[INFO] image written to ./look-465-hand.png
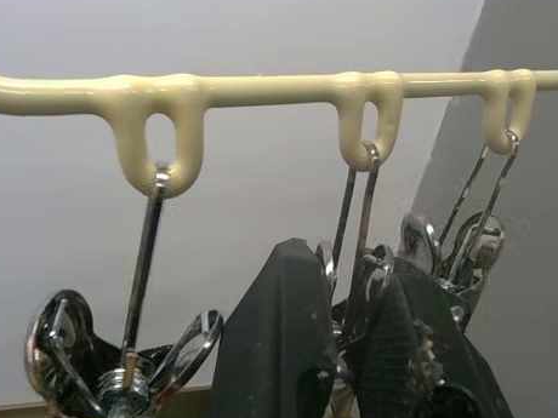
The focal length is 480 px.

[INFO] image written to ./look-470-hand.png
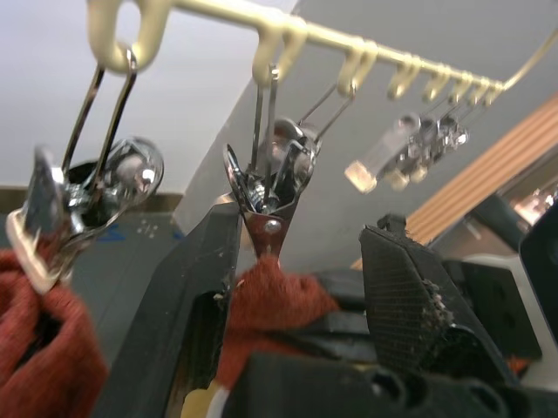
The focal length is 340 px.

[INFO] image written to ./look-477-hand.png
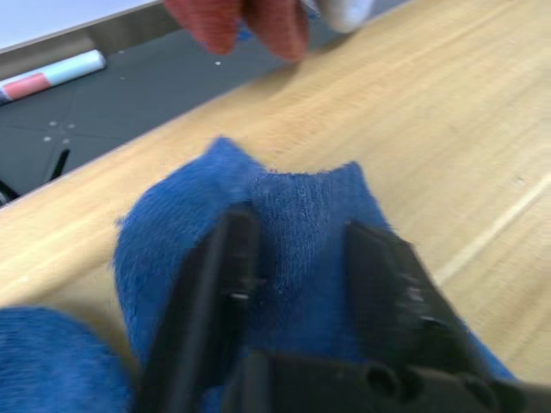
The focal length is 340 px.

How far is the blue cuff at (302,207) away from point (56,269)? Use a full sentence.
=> The direct distance between the blue cuff at (302,207) and point (56,269) works out to 8.6 cm.
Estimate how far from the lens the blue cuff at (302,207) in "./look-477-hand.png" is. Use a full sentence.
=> Along the camera's viewing axis, the blue cuff at (302,207) in "./look-477-hand.png" is 10.0 cm out.
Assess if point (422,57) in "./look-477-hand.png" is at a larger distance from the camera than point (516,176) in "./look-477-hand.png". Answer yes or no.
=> yes
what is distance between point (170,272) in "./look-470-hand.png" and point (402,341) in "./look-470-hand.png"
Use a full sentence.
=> Point (170,272) in "./look-470-hand.png" and point (402,341) in "./look-470-hand.png" are 5.1 cm apart.
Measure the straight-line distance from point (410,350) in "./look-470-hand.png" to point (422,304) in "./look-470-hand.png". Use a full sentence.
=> The distance of point (410,350) in "./look-470-hand.png" from point (422,304) in "./look-470-hand.png" is about 1.0 cm.
